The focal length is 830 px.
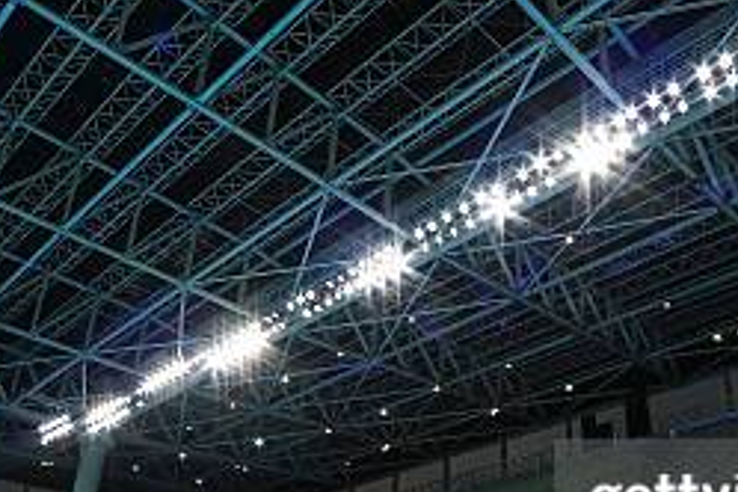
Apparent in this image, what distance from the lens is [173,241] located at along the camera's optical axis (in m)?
21.3

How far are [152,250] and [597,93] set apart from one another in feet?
39.0

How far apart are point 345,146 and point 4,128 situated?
23.2ft

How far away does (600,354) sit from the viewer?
2807 centimetres

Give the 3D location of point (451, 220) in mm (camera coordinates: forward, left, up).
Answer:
(17905, -1790, 479)

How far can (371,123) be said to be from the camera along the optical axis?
17.8m

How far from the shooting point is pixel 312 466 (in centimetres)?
3781

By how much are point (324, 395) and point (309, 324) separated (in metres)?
8.17

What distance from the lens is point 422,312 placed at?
76.0 feet

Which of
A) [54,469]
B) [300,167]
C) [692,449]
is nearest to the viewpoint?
[300,167]

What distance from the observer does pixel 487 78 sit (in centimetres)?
1500

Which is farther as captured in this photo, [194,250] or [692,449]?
[692,449]

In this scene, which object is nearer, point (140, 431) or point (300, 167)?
point (300, 167)

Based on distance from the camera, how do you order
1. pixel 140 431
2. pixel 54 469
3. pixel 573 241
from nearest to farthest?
1. pixel 573 241
2. pixel 140 431
3. pixel 54 469

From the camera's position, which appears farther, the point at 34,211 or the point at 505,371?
the point at 505,371

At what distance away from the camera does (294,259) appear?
74.5 feet

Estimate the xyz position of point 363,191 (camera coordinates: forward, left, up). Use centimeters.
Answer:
(1970, 12, 121)

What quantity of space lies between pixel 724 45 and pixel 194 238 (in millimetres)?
12944

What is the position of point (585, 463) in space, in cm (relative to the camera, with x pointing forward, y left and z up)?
(2882, -772, -781)

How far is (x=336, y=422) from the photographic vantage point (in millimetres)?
32323

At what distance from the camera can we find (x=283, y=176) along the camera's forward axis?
19.7 m

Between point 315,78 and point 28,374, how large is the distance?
18724mm

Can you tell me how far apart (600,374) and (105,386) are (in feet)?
58.5
